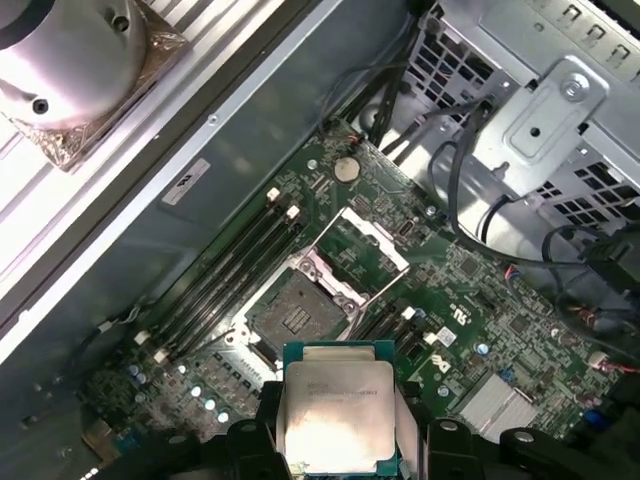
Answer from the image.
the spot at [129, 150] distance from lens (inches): 14
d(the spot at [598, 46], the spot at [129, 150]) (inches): 14
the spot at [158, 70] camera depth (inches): 13
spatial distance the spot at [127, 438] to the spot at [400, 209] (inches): 11
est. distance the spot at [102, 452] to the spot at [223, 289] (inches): 6
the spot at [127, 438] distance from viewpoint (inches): 12
